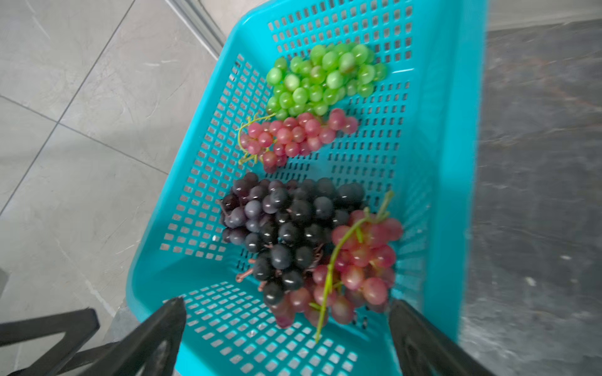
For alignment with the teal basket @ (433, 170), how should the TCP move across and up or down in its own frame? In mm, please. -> Right by 77 mm, up by 45 mm.
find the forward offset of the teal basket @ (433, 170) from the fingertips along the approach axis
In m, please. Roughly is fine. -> 0.04 m.
